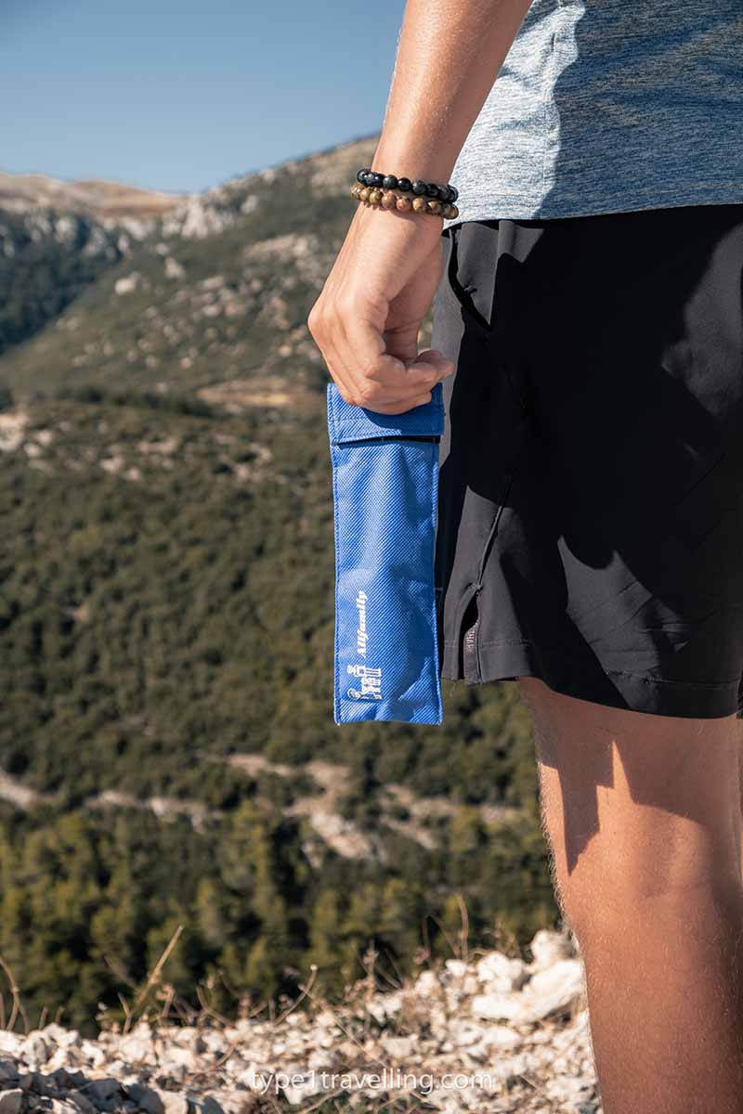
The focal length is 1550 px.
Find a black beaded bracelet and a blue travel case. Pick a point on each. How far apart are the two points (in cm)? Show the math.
Black beaded bracelet: pixel (408, 185), depth ~ 90.1 cm
Blue travel case: pixel (384, 561), depth ~ 97.1 cm
Offset across the image ~ 21.9 cm
Depth offset = 97.1 - 90.1 = 7.0 cm
Distance = sqrt(offset across the image**2 + depth offset**2) = sqrt(21.9**2 + 7.0**2) = 23.0 cm
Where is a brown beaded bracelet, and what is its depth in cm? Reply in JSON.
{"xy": [402, 201], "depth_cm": 90.0}
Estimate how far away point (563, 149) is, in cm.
94.5
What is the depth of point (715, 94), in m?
0.929
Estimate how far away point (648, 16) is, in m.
0.935
